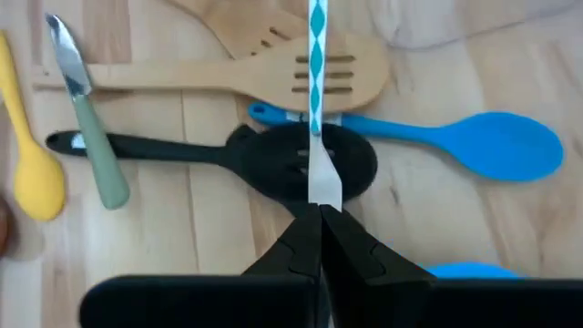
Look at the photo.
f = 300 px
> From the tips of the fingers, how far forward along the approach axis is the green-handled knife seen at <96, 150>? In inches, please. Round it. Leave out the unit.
4
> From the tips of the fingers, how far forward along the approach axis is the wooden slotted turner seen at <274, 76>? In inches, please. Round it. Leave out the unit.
5
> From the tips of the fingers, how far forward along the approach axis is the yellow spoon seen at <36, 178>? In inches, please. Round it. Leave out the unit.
5
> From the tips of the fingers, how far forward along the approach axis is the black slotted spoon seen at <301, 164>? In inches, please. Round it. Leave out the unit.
3
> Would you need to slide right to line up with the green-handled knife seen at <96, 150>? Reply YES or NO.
NO
